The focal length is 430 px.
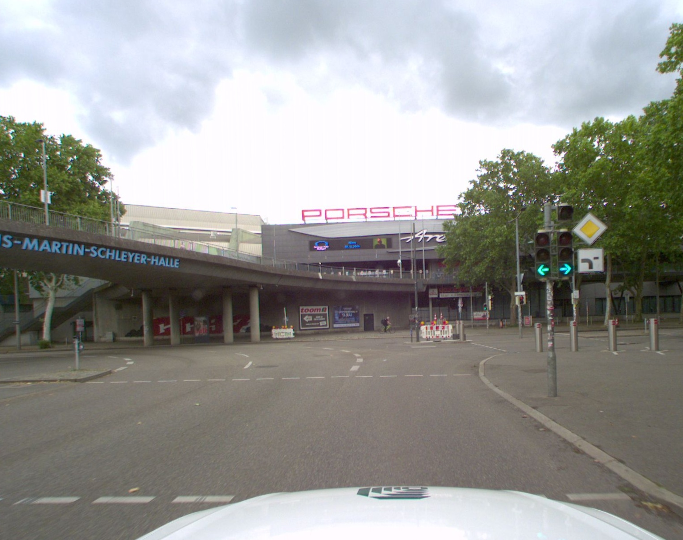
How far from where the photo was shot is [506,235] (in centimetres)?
4099

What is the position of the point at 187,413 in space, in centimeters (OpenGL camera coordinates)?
(-268, -250, -769)

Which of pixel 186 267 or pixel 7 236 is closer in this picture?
pixel 7 236

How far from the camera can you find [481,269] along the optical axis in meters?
43.3

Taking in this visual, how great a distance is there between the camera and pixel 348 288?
48.6 metres

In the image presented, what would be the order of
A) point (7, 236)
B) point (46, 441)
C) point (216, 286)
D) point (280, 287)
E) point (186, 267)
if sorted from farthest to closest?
point (280, 287)
point (216, 286)
point (186, 267)
point (7, 236)
point (46, 441)

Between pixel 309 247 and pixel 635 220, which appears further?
pixel 309 247

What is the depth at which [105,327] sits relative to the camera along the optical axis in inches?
2023

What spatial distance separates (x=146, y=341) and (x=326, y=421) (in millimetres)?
39236

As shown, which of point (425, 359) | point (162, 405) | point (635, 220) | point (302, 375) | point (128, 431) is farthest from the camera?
point (635, 220)

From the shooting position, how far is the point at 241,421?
6768 millimetres

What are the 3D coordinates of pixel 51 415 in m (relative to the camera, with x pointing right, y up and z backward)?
(-5.06, -2.56, -7.96)

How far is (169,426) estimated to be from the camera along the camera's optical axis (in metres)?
6.67

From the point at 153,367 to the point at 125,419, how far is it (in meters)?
10.3

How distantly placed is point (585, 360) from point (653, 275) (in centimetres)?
4952

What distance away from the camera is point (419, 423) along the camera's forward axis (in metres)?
6.26

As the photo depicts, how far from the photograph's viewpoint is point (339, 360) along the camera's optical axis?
17164mm

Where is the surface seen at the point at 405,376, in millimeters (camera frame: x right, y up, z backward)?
(1828, -2960, -11803)

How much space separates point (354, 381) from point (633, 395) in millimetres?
6311

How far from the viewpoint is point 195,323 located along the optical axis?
5047 centimetres

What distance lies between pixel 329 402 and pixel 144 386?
5.91 m

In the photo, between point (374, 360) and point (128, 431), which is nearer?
point (128, 431)

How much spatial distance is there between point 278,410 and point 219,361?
1216cm
